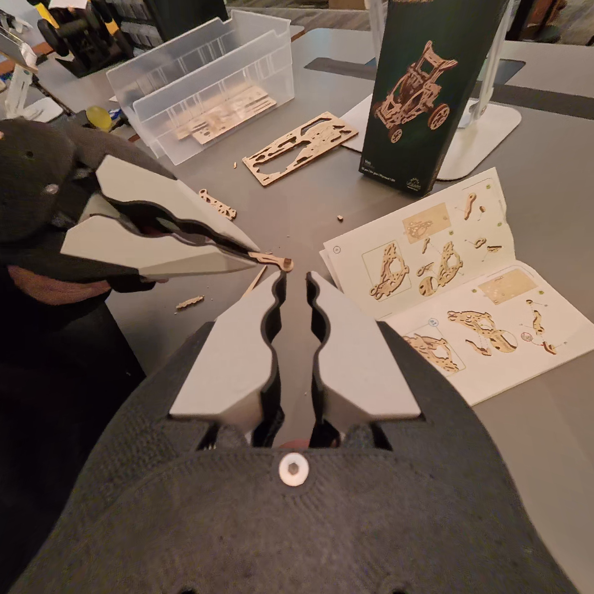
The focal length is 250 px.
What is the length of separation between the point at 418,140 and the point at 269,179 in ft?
0.65

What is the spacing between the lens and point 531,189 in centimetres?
27.3

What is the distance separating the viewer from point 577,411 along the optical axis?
17.4cm

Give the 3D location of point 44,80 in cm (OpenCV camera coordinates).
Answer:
(-92.7, -79.2, 91.4)

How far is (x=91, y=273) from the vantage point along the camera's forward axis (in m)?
0.13

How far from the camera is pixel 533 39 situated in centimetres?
158.4

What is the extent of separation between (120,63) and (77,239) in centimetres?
113.3

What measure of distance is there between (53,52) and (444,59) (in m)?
1.75

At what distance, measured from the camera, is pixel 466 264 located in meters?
0.23

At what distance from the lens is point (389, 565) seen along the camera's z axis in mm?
38

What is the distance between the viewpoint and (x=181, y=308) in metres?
0.29

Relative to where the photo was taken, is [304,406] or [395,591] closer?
[395,591]

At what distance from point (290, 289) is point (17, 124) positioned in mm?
217

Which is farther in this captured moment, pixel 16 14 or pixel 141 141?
pixel 16 14

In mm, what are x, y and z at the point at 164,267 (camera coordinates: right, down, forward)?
(-74, -16, 140)

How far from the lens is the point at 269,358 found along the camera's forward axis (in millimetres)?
79

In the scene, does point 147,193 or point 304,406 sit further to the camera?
point 304,406

